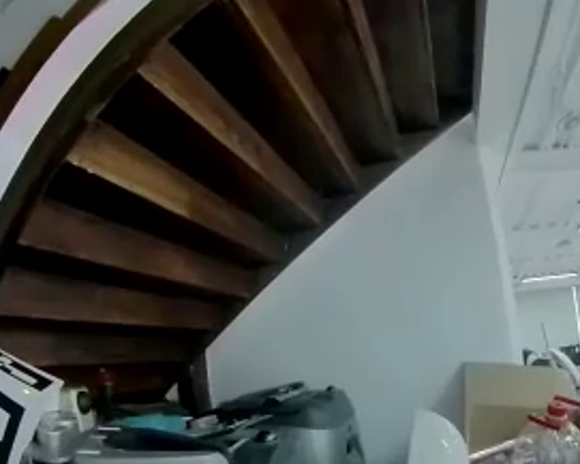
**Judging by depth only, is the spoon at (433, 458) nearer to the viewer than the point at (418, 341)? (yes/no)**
Yes.

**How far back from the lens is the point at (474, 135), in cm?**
163.2cm.

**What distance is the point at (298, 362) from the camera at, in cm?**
164.7cm.

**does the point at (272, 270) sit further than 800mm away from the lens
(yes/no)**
Yes.

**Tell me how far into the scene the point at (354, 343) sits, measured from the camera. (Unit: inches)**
60.9in.

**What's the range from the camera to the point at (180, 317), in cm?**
164.5cm.

